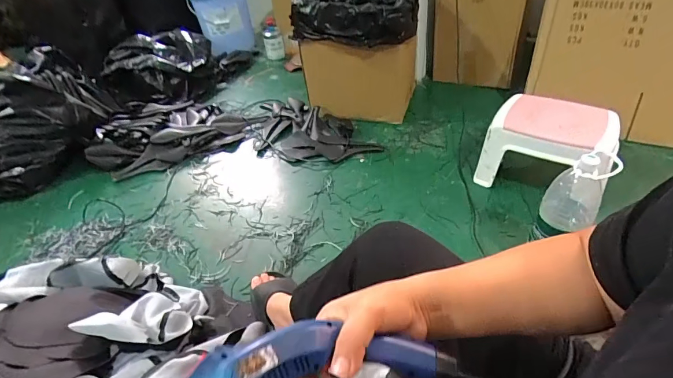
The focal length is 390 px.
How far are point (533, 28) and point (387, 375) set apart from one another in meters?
1.756

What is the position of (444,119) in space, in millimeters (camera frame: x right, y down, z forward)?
(392, -251, 1414)

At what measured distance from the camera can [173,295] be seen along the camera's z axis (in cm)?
93.0

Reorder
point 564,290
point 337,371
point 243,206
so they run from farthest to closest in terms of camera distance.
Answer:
1. point 243,206
2. point 564,290
3. point 337,371

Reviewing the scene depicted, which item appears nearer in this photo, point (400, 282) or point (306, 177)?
point (400, 282)

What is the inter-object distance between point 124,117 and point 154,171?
0.755ft

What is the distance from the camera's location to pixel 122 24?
1.649m

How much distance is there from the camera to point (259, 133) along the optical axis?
146.1 cm

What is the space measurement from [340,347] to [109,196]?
122.0cm

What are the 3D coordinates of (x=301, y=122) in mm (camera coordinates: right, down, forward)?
(-132, -251, 1463)

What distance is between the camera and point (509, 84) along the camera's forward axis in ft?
5.087

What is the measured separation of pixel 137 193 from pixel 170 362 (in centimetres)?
75.8

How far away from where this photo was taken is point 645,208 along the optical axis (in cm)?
29.0

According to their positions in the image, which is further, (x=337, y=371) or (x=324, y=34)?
(x=324, y=34)

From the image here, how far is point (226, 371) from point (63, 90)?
1.432 metres

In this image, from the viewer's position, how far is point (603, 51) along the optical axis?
1172 millimetres

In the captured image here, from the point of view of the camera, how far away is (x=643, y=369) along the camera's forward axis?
0.227m

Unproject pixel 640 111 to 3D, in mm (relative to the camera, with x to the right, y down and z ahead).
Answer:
(917, -232, 1172)

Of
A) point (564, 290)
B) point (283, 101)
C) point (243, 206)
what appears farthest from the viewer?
point (283, 101)

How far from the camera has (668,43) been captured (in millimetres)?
1108

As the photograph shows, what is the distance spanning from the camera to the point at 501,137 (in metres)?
1.039

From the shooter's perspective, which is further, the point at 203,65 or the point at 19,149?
the point at 203,65

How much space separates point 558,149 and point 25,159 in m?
1.605
